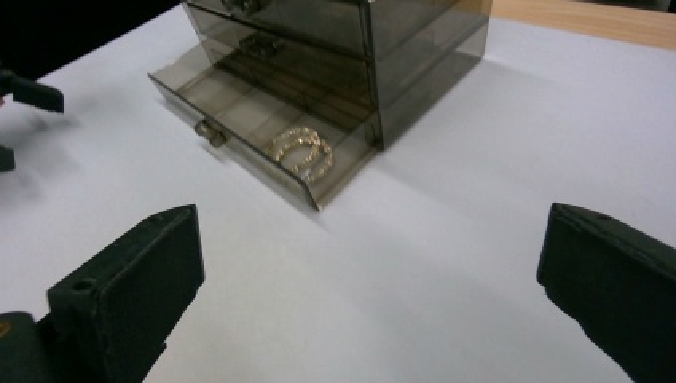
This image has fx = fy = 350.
How much distance separates the camera from point (x=444, y=307) (inches)?

6.7 inches.

the depth at the small drawer handle located at (x=209, y=133) (inches)?

10.5 inches.

Between point (x=512, y=310) and the bottom drawer located at (x=239, y=109), how far is it (inches)?

10.2 inches.

How far does the camera sit from the bottom drawer located at (x=239, y=109) (inches)?

12.1 inches.

Tell me the distance from the camera to point (x=512, y=310). I need it in inches.

6.4 inches.

What depth would a depth sensor at the camera report for point (x=523, y=101) (inches)?

9.9 inches.

Give the depth of point (x=490, y=272) relative to the camera. I need it in inches.

7.0 inches.

Find the real distance, not the image one, between the small drawer handle located at (x=209, y=133) and point (x=490, y=272). I need it in inches.

8.5 inches.

